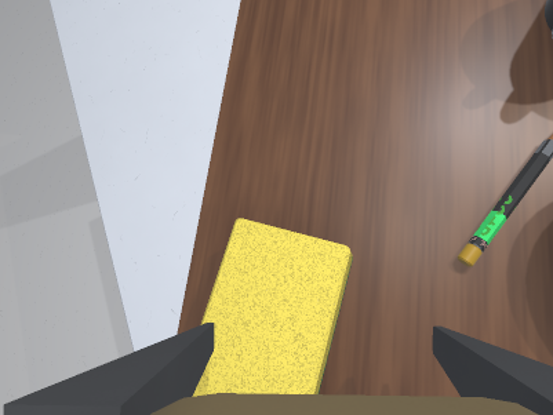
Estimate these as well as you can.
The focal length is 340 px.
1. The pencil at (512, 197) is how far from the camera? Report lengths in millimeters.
about 202 mm
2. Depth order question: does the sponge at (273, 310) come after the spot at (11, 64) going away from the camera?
no
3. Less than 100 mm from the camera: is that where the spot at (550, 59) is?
no
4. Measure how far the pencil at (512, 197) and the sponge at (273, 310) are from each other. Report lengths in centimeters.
about 16.4 cm
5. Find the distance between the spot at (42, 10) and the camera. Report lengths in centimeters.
about 176.3 cm
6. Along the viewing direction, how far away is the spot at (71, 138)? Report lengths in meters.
about 1.503 m
